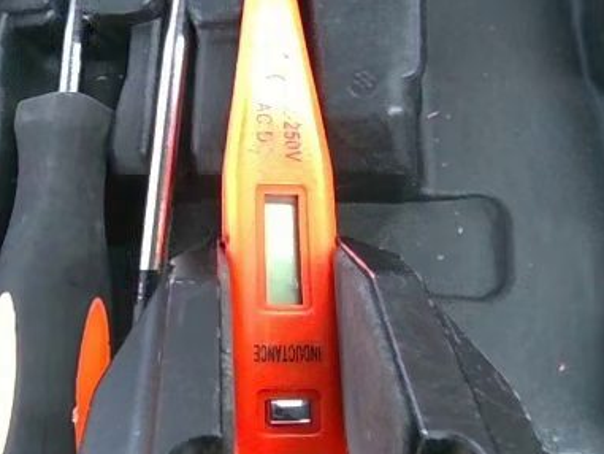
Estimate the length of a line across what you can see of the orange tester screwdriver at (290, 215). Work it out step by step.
Real size ≈ 1.7 cm
Opposite edges: (224, 218), (335, 214)
Apparent size = √((335 - 224)² + (218 - 214)²) = 111 px
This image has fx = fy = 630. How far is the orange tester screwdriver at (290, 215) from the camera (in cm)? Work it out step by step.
Distance = focal length × real size / apparent size = 630 × 1.7 / 111 = 9.6 cm
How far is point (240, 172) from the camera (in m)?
0.097
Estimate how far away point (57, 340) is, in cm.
10.9
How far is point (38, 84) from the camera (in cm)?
13.2
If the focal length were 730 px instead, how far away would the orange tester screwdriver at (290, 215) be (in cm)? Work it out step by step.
Distance = focal length × real size / apparent size = 730 × 1.7 / 111 = 11.2 cm
